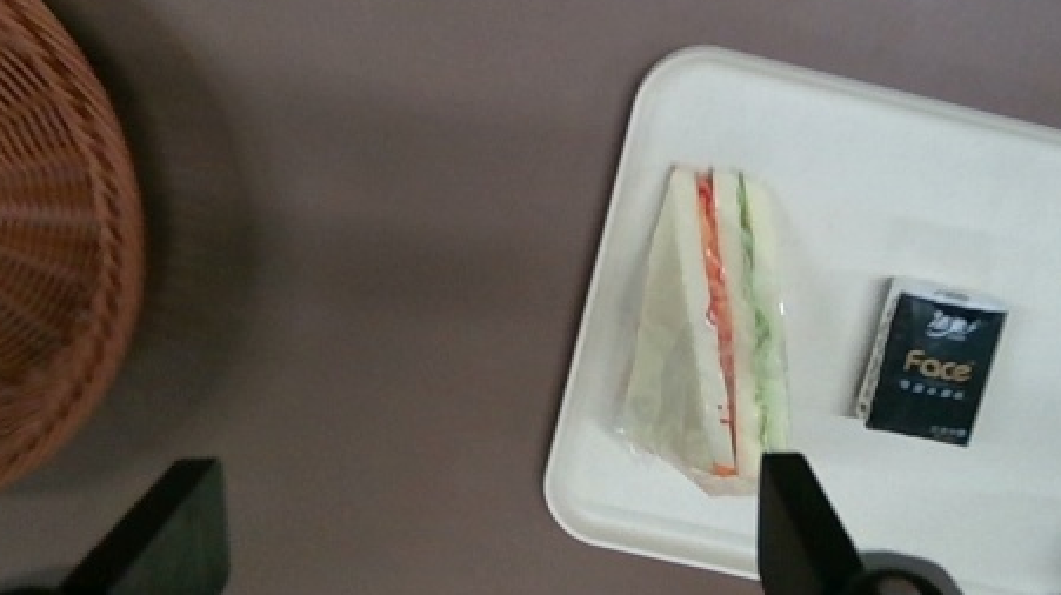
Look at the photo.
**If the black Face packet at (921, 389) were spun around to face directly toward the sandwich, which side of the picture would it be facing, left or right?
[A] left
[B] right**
[A] left

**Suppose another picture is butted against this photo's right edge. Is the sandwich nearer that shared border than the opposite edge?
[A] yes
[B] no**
[A] yes

